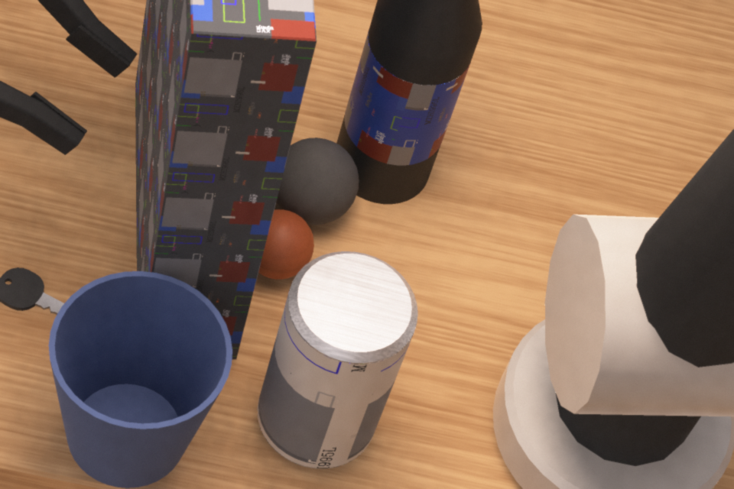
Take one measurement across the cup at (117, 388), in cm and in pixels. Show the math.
Physical size ≈ 11.2 cm
Opposite edges: (75, 459), (181, 281)
Apparent size = sqrt((181 - 75)^2 + (459 - 281)^2) = 207 px
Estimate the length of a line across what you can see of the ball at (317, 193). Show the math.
Physical size ≈ 4.9 cm
Opposite edges: (309, 224), (331, 141)
Apparent size = sqrt((331 - 309)^2 + (224 - 141)^2) = 86 px
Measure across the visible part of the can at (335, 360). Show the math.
Physical size ≈ 6.4 cm
Opposite edges: (275, 340), (394, 380)
Apparent size = sqrt((394 - 275)^2 + (380 - 340)^2) = 126 px
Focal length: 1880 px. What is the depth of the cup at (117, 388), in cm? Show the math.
Depth = focal length * physical size / apparent size = 1880 * 11.2 / 207 = 101.7 cm
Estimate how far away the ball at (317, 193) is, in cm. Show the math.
Depth = focal length * physical size / apparent size = 1880 * 4.9 / 86 = 107.1 cm
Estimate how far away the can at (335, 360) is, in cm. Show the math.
Depth = focal length * physical size / apparent size = 1880 * 6.4 / 126 = 95.5 cm
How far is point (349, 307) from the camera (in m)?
0.934
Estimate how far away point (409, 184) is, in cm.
111.5
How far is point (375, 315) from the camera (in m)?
0.934
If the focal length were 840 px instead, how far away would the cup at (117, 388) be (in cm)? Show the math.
Depth = focal length * physical size / apparent size = 840 * 11.2 / 207 = 45.4 cm
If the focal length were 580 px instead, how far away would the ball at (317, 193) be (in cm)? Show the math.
Depth = focal length * physical size / apparent size = 580 * 4.9 / 86 = 33.0 cm
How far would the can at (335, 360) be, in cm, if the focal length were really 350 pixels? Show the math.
Depth = focal length * physical size / apparent size = 350 * 6.4 / 126 = 17.8 cm
